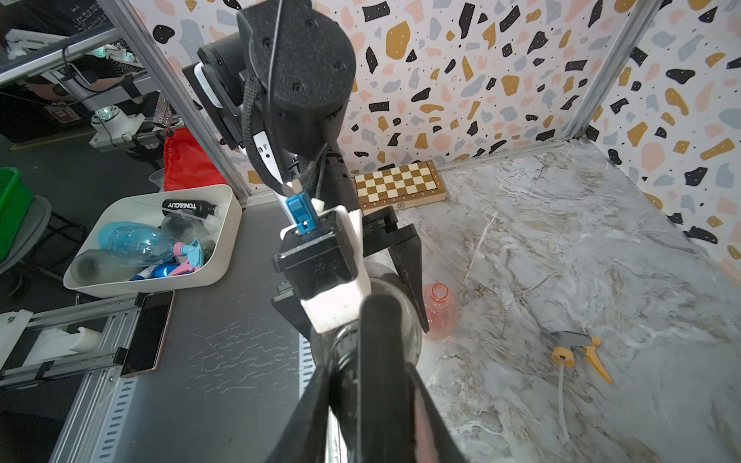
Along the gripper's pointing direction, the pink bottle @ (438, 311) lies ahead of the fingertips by 26.4 cm.
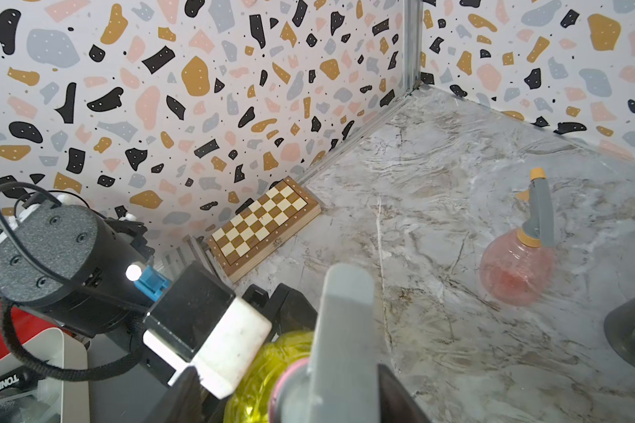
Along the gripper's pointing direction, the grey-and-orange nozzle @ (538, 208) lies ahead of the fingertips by 26.8 cm.
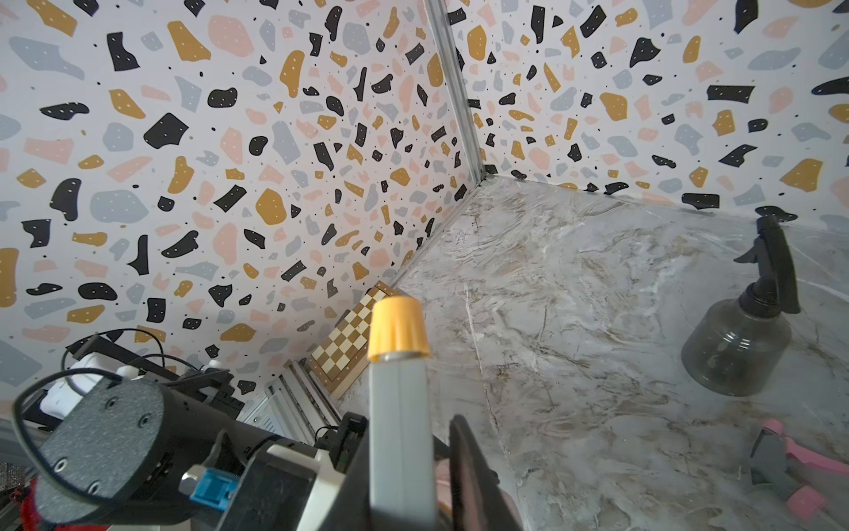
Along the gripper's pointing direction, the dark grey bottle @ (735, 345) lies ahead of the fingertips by 21.1 cm.
